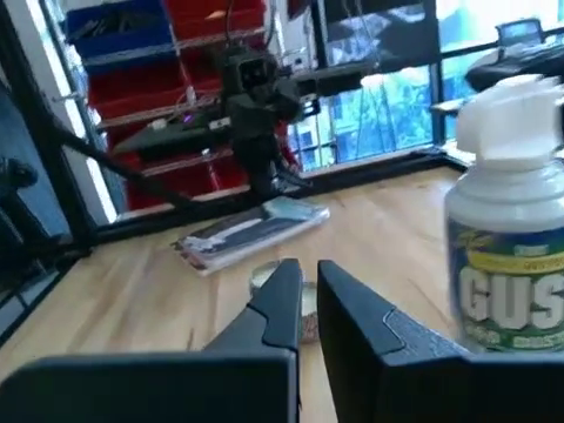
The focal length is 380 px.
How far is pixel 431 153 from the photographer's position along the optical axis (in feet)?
2.470

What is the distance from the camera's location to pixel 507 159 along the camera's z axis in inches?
6.95

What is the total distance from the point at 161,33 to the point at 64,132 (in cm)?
224.6

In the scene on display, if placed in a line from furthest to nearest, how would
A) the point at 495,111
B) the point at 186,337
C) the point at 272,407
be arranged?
the point at 186,337, the point at 495,111, the point at 272,407

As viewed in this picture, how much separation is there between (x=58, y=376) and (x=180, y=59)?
292.3cm

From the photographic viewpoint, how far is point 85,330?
44.7 centimetres

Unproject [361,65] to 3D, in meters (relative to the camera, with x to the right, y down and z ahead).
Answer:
(0.128, -0.235, 0.604)

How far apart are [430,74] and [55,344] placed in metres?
3.676

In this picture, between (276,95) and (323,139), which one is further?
(323,139)

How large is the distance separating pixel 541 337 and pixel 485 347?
29 mm

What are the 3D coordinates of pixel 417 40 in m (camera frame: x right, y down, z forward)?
(1.186, -1.494, 3.278)

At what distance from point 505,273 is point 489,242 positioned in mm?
18

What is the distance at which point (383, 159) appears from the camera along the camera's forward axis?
2.645ft

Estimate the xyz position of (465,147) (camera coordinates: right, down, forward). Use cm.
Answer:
(9.4, -3.3, 19.1)

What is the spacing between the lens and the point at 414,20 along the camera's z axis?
126.88 inches

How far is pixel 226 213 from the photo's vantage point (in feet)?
2.436

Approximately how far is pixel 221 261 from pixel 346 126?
3.036 meters

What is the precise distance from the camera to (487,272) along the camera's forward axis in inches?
7.65

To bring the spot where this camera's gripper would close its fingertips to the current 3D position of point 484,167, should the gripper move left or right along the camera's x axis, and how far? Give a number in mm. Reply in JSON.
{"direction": "right", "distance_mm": 91}

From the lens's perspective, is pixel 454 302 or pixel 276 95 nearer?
pixel 454 302

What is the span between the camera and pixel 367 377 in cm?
6.1

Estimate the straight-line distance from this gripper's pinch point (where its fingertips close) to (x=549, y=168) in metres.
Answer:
0.138

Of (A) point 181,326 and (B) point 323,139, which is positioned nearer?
(A) point 181,326

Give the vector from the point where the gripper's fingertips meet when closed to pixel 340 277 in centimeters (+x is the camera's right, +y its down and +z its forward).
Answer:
(0.3, -0.3, -2.1)

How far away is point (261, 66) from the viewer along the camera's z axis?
0.576m

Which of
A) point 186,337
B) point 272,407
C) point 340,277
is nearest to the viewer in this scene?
point 272,407

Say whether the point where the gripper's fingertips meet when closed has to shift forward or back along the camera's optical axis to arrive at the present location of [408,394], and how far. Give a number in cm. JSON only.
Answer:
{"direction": "back", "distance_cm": 6.3}
